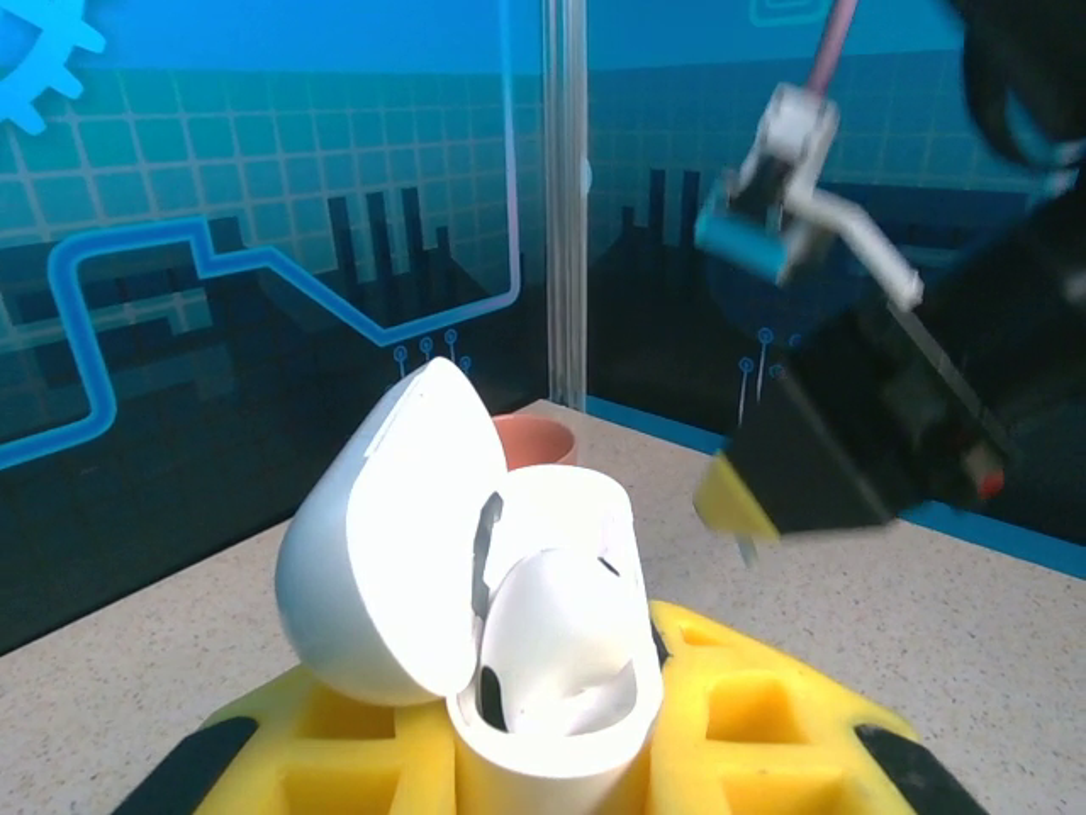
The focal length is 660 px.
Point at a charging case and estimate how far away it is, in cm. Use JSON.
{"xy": [375, 569], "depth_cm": 5.3}
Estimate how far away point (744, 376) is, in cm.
76.9
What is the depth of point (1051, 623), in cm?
49.6
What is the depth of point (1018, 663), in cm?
46.2
